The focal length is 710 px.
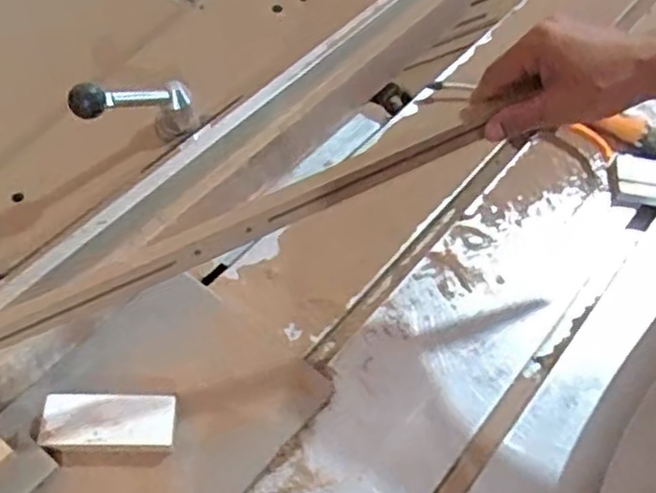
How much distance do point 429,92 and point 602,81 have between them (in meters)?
0.33

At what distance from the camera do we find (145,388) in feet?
1.86

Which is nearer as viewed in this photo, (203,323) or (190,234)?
(190,234)

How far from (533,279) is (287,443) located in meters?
0.28

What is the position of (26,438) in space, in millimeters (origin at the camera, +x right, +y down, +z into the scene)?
(-229, 146, 531)

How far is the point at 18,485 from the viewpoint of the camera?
19.92 inches

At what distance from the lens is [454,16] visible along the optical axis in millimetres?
861

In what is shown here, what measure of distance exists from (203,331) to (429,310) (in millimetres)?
202

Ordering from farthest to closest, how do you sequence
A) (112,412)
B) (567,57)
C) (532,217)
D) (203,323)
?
(532,217), (203,323), (112,412), (567,57)

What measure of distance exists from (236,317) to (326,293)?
84 millimetres

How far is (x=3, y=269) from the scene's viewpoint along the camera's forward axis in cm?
58.6

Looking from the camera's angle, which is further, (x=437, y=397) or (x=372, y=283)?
(x=372, y=283)

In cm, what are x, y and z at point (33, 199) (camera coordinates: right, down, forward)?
(-26.4, -4.2, 62.5)

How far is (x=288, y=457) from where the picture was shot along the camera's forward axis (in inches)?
21.75

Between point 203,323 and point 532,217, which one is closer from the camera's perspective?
point 203,323

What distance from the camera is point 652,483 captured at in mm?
227

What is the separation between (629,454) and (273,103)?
1.613 feet

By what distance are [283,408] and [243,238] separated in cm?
15.5

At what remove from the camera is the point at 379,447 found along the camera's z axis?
0.57 meters

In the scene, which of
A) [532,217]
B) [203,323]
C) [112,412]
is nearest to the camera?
[112,412]

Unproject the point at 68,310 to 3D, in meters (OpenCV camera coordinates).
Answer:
(-0.179, 0.044, 0.484)

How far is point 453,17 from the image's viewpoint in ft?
2.82

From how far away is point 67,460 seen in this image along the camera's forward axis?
0.53m
